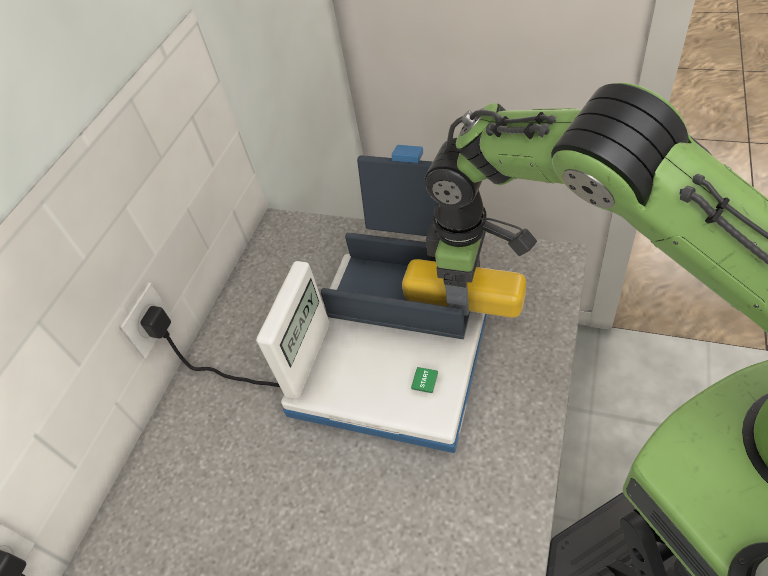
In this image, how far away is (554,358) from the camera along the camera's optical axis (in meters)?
0.953

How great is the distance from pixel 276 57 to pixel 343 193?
1.622 ft

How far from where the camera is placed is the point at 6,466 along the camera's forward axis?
73.2 cm

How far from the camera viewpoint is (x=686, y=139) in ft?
1.691

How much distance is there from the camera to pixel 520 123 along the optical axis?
2.024 feet

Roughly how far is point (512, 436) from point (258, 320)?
0.467 m

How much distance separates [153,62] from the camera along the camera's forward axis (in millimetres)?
875

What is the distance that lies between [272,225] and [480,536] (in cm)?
69.6

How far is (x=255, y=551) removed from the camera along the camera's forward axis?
831mm

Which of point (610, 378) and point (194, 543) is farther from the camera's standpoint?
point (610, 378)

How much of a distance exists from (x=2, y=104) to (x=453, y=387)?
0.644 m

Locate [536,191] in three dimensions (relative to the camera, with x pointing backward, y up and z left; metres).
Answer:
(-1.682, 0.259, -0.409)

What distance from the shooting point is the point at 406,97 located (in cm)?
156.6

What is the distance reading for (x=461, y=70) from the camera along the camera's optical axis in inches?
57.59

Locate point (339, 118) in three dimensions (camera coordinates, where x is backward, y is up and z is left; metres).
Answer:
(-1.555, 0.420, 0.110)

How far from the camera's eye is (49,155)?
2.401 feet

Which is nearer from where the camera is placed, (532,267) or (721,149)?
(532,267)

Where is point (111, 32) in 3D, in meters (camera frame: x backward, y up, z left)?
(-0.797, 0.325, 0.346)

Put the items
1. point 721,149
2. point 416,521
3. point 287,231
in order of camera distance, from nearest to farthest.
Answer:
point 416,521 → point 287,231 → point 721,149

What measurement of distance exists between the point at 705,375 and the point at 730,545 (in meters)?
1.388

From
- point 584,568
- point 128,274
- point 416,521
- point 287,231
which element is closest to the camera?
point 416,521

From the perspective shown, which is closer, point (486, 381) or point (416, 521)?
point (416, 521)

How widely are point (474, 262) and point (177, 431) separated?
52.0 centimetres
